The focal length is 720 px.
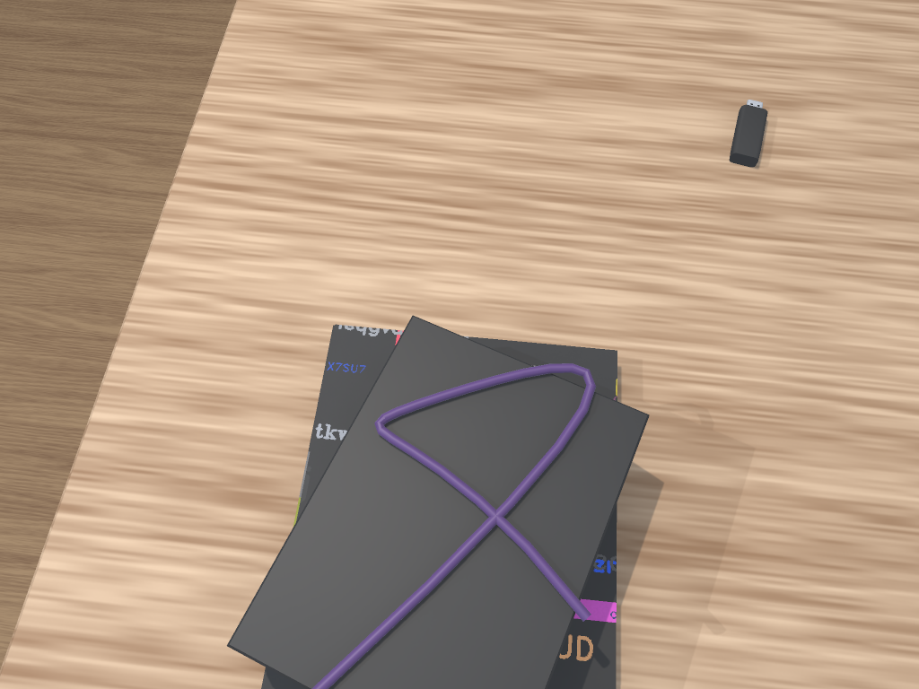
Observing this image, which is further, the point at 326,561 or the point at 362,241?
the point at 362,241

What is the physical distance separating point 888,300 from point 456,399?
0.219 metres

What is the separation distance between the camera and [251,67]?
39.9 centimetres

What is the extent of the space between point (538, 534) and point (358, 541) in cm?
6.0

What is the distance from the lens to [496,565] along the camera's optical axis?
23.7 cm

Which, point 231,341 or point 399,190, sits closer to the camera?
point 231,341

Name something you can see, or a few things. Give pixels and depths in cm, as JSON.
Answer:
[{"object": "box", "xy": [424, 519], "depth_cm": 24.3}]

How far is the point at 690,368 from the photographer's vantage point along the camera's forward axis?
1.055 ft

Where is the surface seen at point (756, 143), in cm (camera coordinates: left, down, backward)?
(-15.1, -10.2, -36.7)

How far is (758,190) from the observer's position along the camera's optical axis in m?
0.364

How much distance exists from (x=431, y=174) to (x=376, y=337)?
0.334 feet

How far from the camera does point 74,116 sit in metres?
1.331

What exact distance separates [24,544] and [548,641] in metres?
1.010

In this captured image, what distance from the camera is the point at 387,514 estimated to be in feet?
0.799

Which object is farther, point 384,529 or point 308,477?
point 308,477

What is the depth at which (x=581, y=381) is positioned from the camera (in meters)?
0.305

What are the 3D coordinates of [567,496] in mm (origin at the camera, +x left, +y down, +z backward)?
(-37, 52, -247)

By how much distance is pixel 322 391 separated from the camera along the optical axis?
0.302 m
